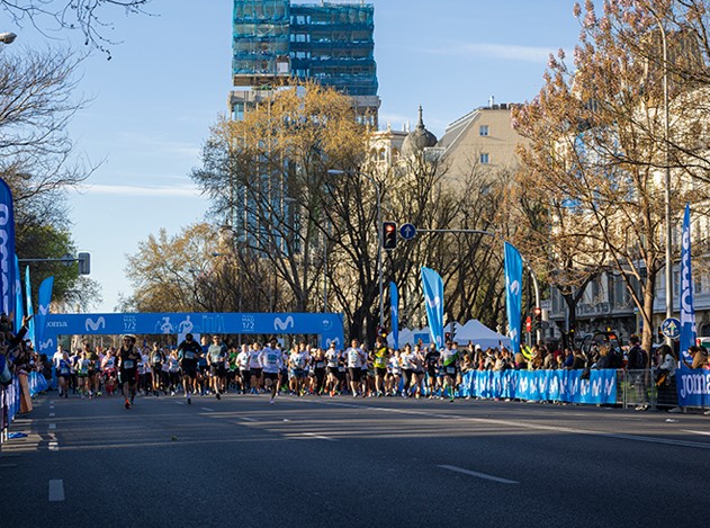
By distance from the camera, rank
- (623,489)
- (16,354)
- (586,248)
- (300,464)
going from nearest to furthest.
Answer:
(623,489) → (300,464) → (16,354) → (586,248)

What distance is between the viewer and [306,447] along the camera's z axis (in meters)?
16.0

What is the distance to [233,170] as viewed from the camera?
60.3 meters

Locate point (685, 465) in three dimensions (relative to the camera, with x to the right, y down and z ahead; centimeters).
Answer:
(327, 199, 1264)

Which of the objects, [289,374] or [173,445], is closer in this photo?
[173,445]

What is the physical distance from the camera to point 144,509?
994cm

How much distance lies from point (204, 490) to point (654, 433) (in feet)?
29.2

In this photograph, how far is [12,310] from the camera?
2300 cm

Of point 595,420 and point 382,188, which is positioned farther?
point 382,188

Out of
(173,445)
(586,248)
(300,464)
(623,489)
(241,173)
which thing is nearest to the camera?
(623,489)

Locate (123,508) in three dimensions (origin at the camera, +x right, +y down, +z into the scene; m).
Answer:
(-1.82, 1.92, 10.05)

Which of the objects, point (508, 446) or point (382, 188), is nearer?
point (508, 446)

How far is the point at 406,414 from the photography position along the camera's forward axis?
2514cm

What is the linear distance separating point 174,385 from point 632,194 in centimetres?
1802

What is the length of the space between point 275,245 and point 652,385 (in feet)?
118

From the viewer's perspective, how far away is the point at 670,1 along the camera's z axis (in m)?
34.7

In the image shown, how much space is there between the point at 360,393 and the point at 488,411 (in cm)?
1594

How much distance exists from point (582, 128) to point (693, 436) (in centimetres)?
2529

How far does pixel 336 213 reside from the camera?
2517 inches

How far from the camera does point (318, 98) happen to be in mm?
60105

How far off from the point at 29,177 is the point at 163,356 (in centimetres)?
1065

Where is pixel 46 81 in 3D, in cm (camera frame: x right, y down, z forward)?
(-906, -536, 3754)

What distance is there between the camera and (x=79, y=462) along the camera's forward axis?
48.2 ft
